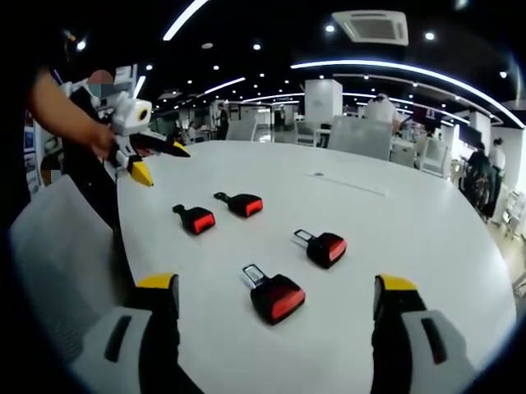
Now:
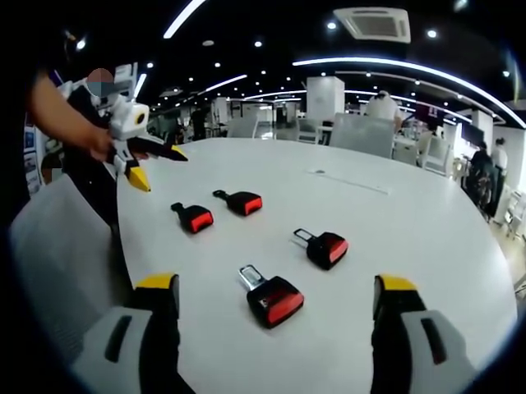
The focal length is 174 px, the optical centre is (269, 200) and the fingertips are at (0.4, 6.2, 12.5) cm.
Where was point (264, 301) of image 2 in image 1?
[267, 299]
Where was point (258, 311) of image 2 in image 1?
[261, 308]
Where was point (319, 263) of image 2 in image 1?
[319, 262]
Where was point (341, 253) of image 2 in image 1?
[340, 252]
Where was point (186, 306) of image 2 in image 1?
[187, 306]
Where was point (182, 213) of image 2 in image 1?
[184, 214]
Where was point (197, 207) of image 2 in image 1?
[199, 209]
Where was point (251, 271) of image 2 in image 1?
[253, 270]
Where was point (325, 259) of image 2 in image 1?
[325, 258]
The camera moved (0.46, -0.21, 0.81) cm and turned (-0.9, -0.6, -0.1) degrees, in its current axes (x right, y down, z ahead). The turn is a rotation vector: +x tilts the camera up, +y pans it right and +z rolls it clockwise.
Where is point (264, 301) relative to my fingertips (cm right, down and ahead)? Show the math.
Same point in image 1: (267, 299)
Lens distortion: too large to triangulate
Depth ≈ 15.4 cm
Right of the camera ≈ -0.5 cm
Down from the camera ≈ 10.3 cm
From the fingertips = (right, down, depth) - fingertips = (-0.5, 10.3, 15.4) - (0.4, 6.2, 12.5) = (-0.9, 4.1, 2.9) cm
Between the fingers? no
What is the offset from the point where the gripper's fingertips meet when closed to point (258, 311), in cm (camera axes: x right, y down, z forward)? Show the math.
Same point in image 1: (261, 308)
Lens distortion: too large to triangulate
Depth ≈ 15.1 cm
Right of the camera ≈ -1.1 cm
Down from the camera ≈ 11.3 cm
From the fingertips = (right, down, depth) - fingertips = (-1.1, 11.3, 15.1) - (0.4, 6.2, 12.5) = (-1.5, 5.1, 2.6) cm
Between the fingers? no
